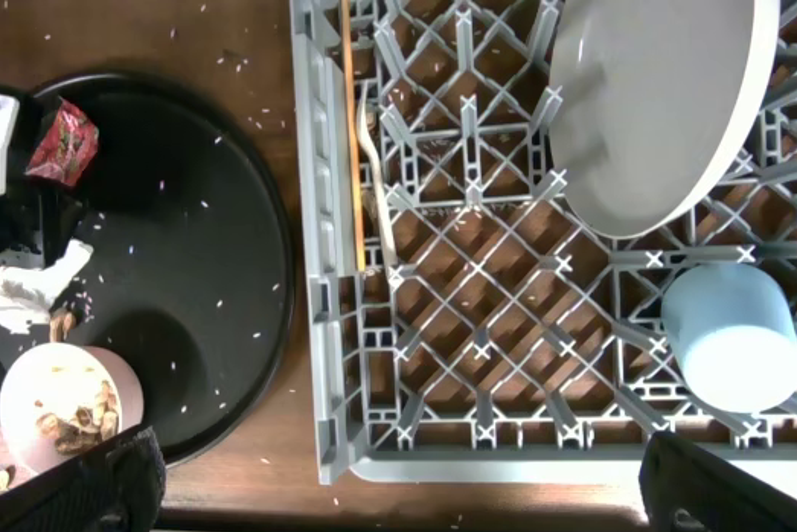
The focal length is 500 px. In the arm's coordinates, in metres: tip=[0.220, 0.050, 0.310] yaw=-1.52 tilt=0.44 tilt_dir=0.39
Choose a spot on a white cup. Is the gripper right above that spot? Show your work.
White cup: pixel (726, 314)
Where the gripper would land: (455, 311)
Offset right in the image ≈ 0.164 m
Offset up in the image ≈ 0.010 m
Image right, in the arm's axes = (cos(yaw), sin(yaw)) = (cos(-1.52), sin(-1.52)) = (0.051, -0.999)
Image up, in the arm's axes = (-sin(yaw), cos(yaw)) = (0.999, 0.051)
Move = offset right × image right + offset up × image up = 0.164 × (0.051, -0.999) + 0.010 × (0.999, 0.051) = (0.018, -0.163) m
Target = tip + move = (0.220, 0.050) + (0.018, -0.163) = (0.238, -0.113) m
Distance to move = √(0.018² + (-0.163)²) = 0.164 m
Lined up (within 0.02 m)? 0.164 ≥ 0.02, so no
